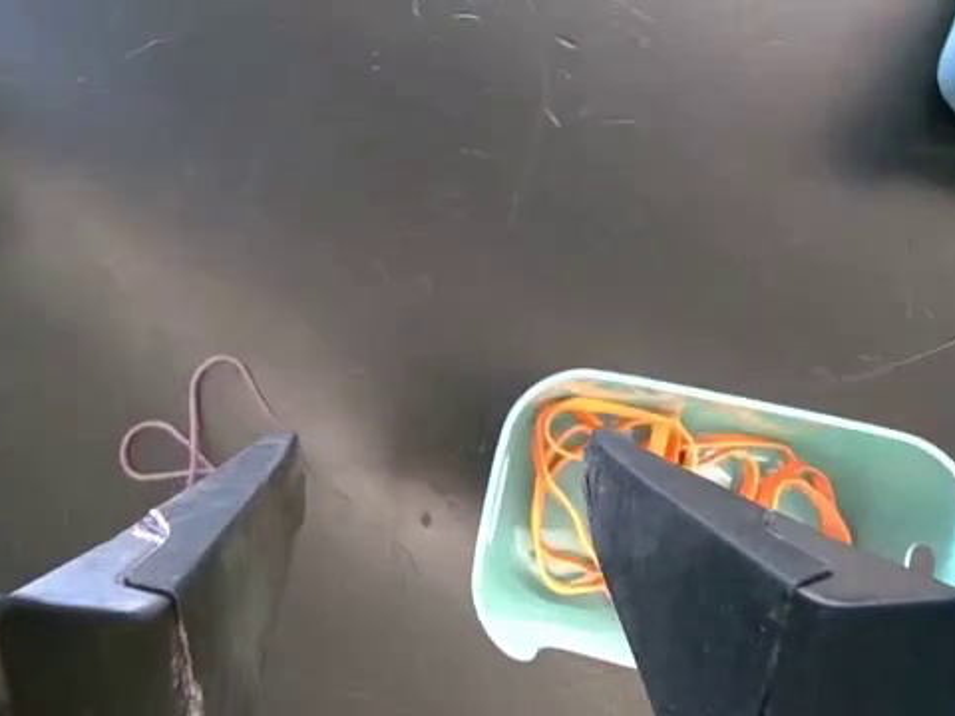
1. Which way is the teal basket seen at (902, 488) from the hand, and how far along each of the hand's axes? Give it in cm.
right: 17.0; down: 6.7; forward: 10.1
